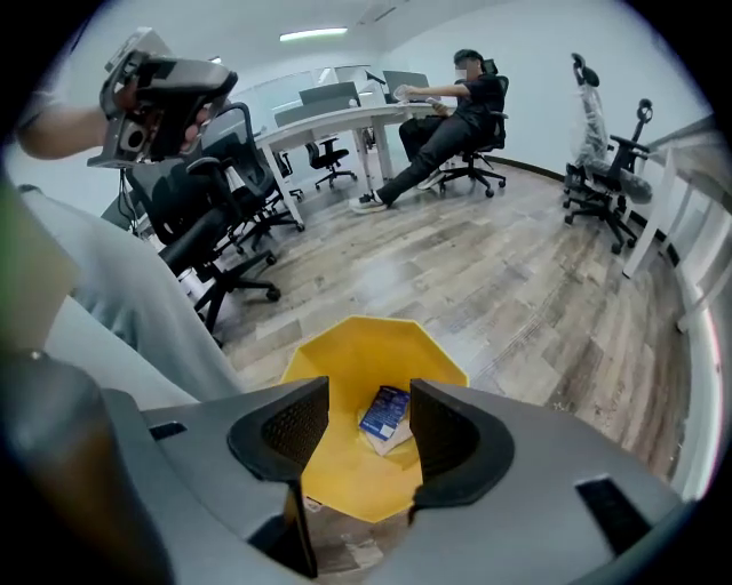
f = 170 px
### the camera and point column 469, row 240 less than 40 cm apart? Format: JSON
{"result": false}

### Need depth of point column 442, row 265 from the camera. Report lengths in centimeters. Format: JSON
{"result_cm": 67.7}

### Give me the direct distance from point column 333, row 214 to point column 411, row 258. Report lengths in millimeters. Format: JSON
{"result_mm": 944}

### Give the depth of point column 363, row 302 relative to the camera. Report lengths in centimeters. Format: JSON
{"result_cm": 63.9}

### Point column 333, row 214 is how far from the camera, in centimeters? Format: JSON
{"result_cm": 136.7}

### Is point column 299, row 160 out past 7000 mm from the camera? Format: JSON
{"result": false}

